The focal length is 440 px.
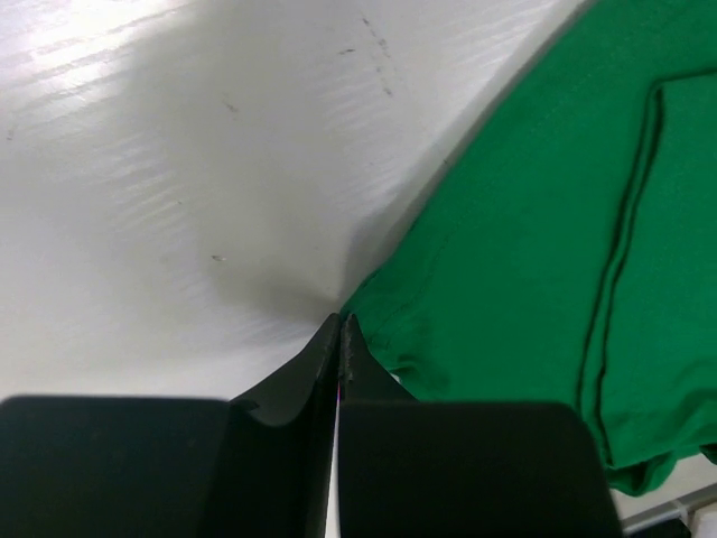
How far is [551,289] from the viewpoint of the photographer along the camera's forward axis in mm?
159

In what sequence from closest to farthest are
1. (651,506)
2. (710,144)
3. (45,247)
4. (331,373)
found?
(331,373), (45,247), (710,144), (651,506)

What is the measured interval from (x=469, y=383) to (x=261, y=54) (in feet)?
0.461

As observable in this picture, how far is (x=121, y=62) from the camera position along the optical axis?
99mm

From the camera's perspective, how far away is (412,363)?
0.541 ft

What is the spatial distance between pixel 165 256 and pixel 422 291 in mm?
81

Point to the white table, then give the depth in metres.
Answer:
[168, 168], 0.113 metres

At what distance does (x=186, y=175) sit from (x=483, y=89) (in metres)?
0.083

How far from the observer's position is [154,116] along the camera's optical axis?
0.106 meters

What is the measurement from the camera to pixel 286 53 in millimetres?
105

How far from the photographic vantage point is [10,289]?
0.122 metres

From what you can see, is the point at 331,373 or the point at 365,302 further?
the point at 365,302

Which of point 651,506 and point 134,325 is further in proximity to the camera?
point 651,506

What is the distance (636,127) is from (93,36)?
0.478ft

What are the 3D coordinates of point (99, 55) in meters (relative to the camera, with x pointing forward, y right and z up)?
(0.097, -0.058, 0.049)

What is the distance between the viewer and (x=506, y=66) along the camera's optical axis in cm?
11.7

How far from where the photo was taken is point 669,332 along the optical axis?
184 millimetres

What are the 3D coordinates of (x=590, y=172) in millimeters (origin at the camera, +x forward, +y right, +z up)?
(136, 72, 31)
